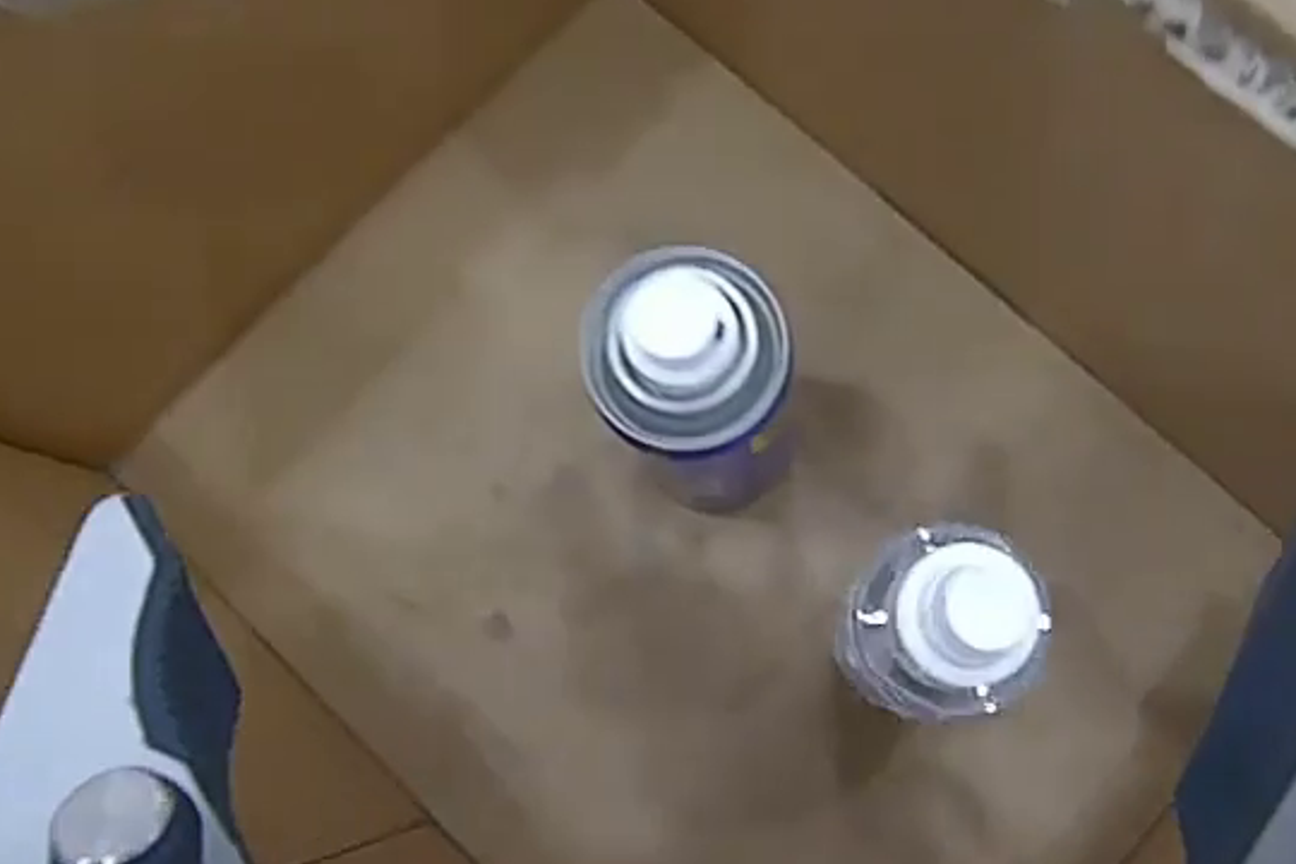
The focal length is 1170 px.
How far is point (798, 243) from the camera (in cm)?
34.8
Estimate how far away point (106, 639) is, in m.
0.098
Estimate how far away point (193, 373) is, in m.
0.344
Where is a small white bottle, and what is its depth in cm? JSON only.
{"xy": [944, 620], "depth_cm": 19.9}
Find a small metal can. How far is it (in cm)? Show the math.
Location: (687, 330)
Edge pixels: (586, 378), (790, 378)
Size in the image = 790 − 586 = 204 px
Actual size ≈ 4.0 cm
Distance = focal length × actual size ÷ size in the image = 1170 × 4.0 ÷ 204 = 22.9 cm
